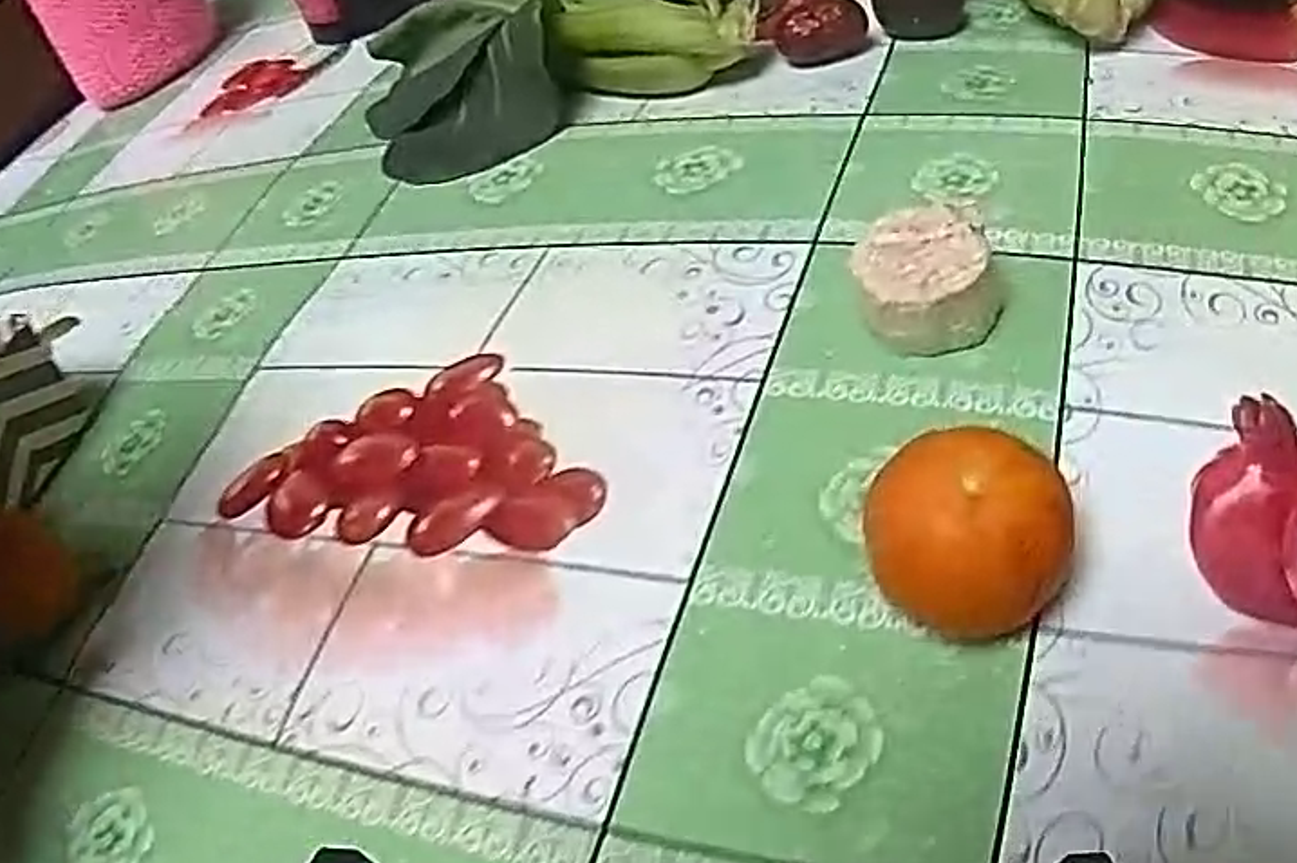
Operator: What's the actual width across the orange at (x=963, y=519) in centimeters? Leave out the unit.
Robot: 3.1
